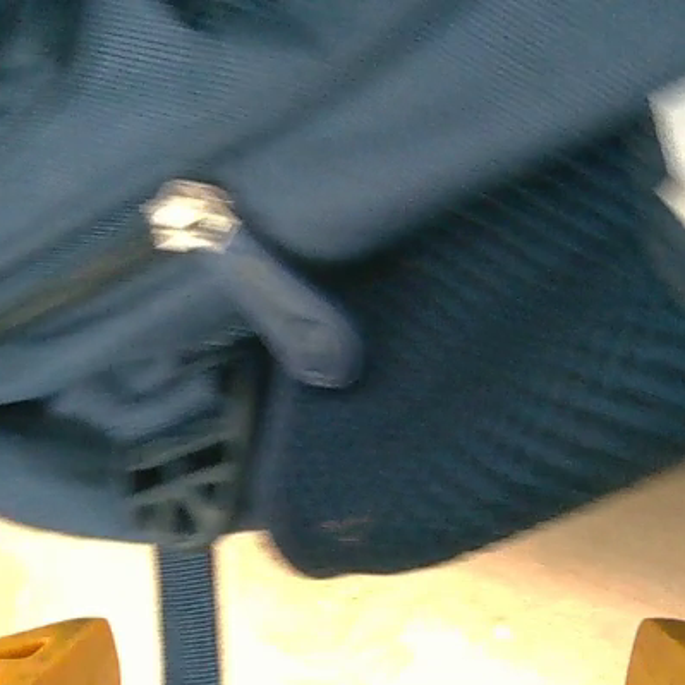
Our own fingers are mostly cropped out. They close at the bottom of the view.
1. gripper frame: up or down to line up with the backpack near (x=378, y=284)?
Up
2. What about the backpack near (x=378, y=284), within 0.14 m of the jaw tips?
Yes
